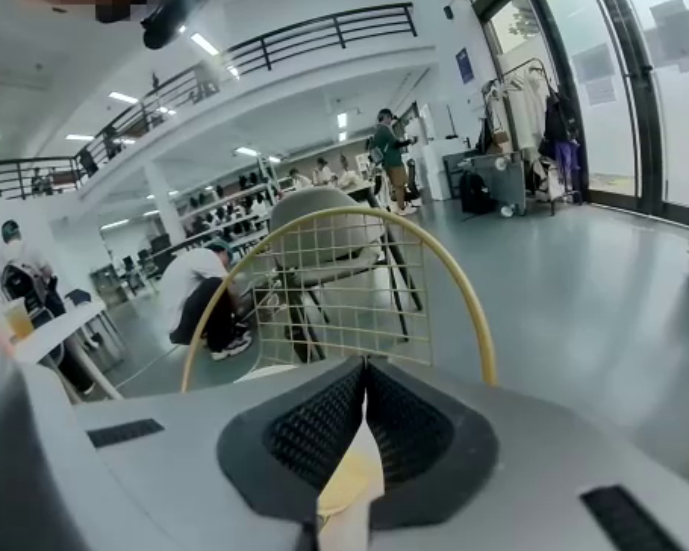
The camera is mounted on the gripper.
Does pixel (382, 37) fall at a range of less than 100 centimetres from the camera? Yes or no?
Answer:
no
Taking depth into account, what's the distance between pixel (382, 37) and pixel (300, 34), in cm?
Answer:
The distance is about 138.4 centimetres.
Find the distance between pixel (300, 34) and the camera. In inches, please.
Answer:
Around 98.0 inches.
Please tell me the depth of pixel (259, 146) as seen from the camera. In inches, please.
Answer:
Estimated at 188.0 inches.
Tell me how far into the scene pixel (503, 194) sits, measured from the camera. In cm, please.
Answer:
That's 203.4 centimetres.
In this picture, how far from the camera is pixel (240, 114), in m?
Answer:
Maybe 2.884 metres.
